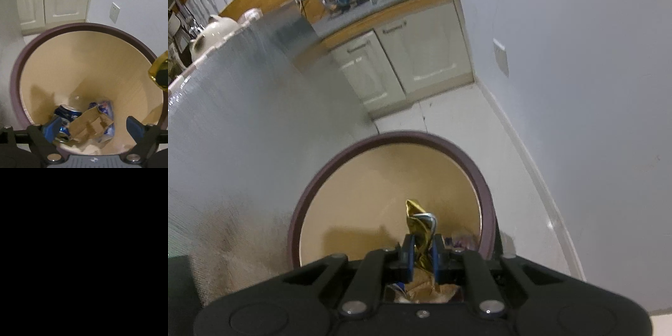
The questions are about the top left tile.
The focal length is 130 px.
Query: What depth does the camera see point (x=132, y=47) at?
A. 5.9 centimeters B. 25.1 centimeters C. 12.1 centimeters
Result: B.
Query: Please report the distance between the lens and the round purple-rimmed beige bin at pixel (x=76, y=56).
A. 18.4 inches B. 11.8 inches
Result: B.
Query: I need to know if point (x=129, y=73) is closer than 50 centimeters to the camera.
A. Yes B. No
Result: A.
